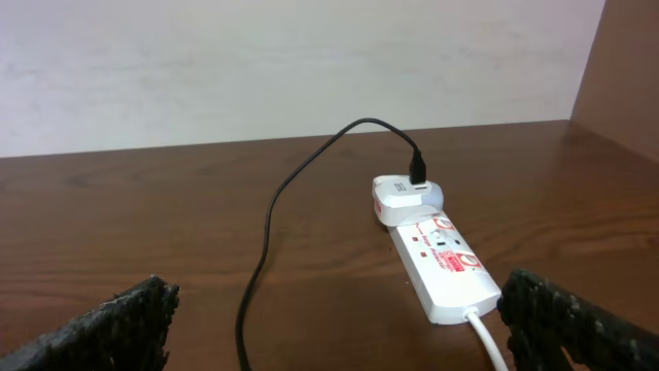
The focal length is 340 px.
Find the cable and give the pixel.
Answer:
(269,218)

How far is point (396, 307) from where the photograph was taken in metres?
0.292

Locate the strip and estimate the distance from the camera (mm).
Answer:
(438, 262), 300 mm

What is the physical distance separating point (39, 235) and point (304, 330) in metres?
0.351

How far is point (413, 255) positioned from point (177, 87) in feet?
1.525

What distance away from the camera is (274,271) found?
13.13 inches

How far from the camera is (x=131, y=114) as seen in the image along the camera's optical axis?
56.5 cm

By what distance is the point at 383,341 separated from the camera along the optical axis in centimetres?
26.4

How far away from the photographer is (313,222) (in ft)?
1.319

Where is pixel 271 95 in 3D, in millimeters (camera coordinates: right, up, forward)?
(-95, 152, 576)

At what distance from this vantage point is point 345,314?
0.287 meters

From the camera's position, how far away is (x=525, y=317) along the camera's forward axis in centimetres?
8.5

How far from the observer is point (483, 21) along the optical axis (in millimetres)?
553

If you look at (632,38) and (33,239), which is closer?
(33,239)

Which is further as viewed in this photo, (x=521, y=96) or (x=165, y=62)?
(x=521, y=96)

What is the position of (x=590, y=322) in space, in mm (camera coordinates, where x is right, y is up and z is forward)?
(52, -27, 65)

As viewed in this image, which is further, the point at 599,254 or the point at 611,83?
the point at 611,83

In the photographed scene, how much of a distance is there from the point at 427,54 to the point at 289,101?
251 millimetres

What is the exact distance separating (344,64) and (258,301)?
1.361 ft
